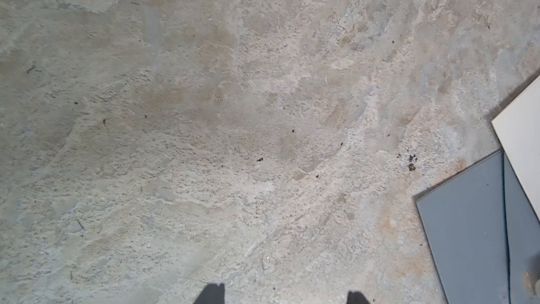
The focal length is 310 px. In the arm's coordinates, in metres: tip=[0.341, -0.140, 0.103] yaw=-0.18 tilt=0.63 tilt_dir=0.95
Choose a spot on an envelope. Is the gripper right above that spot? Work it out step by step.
Envelope: pixel (489, 246)
Going straight down, the gripper lands at: (233, 230)
Offset right in the picture ≈ 0.201 m
Offset up in the picture ≈ -0.025 m
Picture right, in the arm's axes = (cos(yaw), sin(yaw)) = (cos(-0.18), sin(-0.18)) = (0.984, -0.179)
Picture up, in the arm's axes = (-sin(yaw), cos(yaw)) = (0.179, 0.984)
Move = offset right × picture right + offset up × picture up = 0.201 × (0.984, -0.179) + (-0.025) × (0.179, 0.984) = (0.193, -0.061) m
New position = tip + move = (0.341, -0.140) + (0.193, -0.061) = (0.534, -0.201) m
Length of the move = √(0.193² + (-0.061)²) = 0.202 m
Lined up (within 0.02 m)? 0.202 ≥ 0.02, so no
